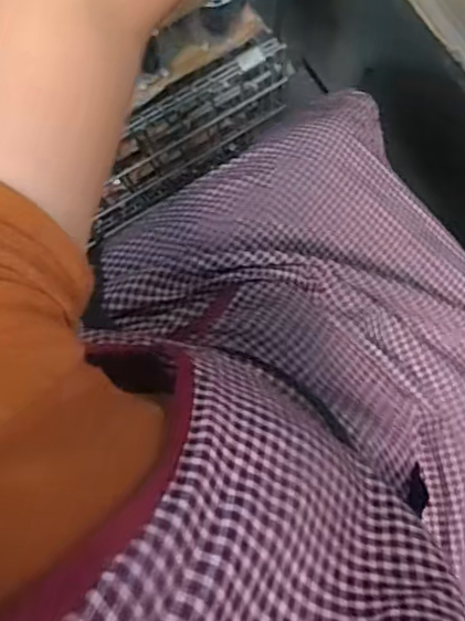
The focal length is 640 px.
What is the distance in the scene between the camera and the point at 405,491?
1.674 ft

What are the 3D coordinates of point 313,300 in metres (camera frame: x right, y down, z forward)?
(0.069, -0.014, 0.546)

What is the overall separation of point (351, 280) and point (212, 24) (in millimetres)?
362

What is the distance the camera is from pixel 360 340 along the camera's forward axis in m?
0.56

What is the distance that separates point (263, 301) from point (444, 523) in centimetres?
21.9

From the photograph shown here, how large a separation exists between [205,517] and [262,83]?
0.73 m

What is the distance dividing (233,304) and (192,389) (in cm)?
22.2

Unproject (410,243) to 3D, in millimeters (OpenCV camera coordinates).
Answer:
(182, -73, 646)

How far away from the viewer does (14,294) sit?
190mm

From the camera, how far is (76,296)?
0.22 metres

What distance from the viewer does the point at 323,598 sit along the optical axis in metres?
0.27

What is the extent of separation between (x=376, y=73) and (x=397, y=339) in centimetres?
56.0

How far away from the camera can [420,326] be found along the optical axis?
58.2cm

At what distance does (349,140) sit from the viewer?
2.128 feet

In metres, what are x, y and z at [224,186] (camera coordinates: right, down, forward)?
(-0.007, -0.122, 0.595)

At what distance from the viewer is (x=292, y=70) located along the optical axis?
1216 millimetres

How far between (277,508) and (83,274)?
12.2 cm

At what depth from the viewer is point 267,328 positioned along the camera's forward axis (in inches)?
20.48
